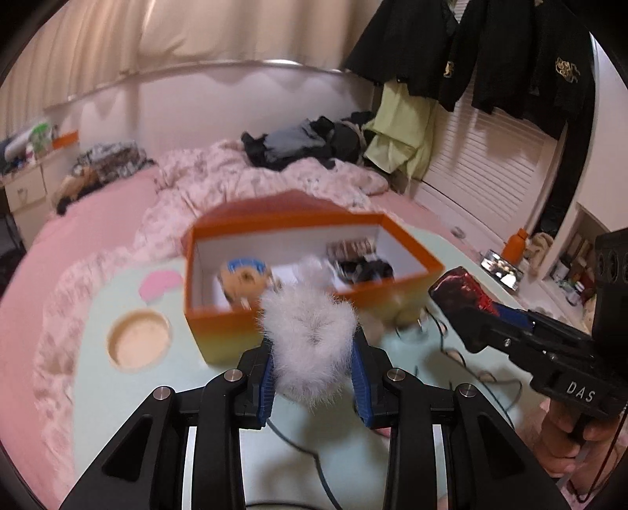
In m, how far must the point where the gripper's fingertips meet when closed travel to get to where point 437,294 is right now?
0.084

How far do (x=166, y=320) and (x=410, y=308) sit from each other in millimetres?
254

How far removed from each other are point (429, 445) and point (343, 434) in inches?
5.35

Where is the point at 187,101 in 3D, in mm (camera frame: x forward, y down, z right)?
(936, -888, -680)

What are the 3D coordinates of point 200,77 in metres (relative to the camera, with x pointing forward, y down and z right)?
(0.876, -1.001, -0.598)

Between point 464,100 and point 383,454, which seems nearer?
point 383,454

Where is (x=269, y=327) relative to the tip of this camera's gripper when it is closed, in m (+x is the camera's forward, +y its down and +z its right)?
(-0.025, -0.008, -0.020)

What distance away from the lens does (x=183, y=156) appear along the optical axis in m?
0.882

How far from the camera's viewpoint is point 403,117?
34.87 inches

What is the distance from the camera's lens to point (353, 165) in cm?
102.6

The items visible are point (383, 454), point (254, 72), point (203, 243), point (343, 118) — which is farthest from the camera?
point (343, 118)

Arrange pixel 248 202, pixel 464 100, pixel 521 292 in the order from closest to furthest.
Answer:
pixel 248 202
pixel 521 292
pixel 464 100

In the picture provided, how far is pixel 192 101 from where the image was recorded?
948mm

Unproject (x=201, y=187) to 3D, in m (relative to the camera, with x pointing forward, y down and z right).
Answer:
(0.620, -0.230, -0.326)

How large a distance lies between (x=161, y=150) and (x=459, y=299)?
58.38 inches

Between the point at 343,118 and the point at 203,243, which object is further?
the point at 343,118

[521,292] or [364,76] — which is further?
[364,76]

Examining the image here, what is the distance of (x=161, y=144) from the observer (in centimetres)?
102.4

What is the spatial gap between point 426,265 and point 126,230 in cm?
78.3

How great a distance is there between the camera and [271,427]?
15.0 centimetres

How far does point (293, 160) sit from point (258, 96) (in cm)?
50.4

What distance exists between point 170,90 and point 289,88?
2.196ft

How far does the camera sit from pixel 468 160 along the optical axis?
788mm

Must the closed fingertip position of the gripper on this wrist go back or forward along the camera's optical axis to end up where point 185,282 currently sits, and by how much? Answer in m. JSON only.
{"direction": "forward", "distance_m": 0.034}

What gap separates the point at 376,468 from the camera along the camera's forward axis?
127mm

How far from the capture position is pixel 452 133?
81.2 cm

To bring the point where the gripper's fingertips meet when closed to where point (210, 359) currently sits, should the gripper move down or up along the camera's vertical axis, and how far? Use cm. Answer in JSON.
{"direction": "down", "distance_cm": 4.2}
